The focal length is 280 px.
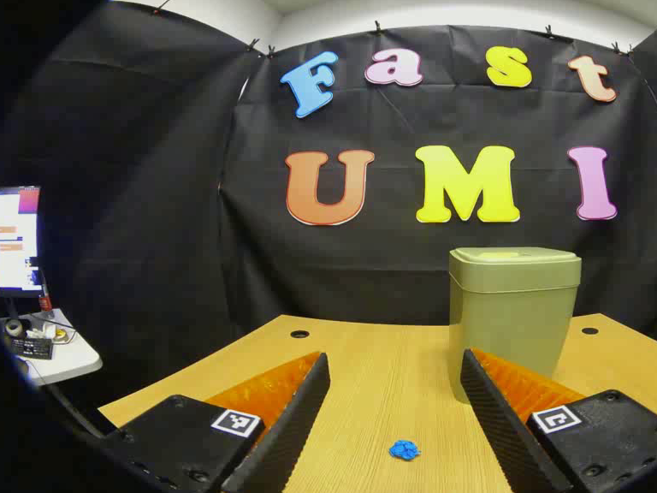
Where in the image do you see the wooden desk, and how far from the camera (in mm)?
(376, 374), 472 mm

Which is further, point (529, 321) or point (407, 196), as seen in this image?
point (407, 196)

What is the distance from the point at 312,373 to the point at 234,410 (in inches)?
1.97

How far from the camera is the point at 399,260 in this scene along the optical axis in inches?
31.49

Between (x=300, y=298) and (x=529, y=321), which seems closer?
(x=529, y=321)

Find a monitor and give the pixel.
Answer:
(13, 240)

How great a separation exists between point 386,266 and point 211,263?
582 mm

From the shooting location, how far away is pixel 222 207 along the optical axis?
924 mm

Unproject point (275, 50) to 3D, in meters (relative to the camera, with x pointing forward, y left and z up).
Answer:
(0.938, 0.327, 1.001)

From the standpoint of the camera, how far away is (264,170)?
2.971ft

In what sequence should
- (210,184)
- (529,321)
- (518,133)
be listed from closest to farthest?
1. (529,321)
2. (518,133)
3. (210,184)

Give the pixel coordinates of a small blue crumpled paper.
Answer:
[405, 449]

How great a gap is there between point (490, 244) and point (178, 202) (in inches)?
38.86

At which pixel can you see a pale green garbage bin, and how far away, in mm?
[512, 317], 282 mm

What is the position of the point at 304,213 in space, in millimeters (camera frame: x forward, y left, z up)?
(871, 78, 118)

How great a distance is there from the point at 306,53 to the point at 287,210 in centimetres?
79.1

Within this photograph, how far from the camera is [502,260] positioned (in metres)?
0.28

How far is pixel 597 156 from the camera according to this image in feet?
1.67

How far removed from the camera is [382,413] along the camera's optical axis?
0.35m

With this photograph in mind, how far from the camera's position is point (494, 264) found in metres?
0.28

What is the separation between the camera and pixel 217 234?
2.984 ft
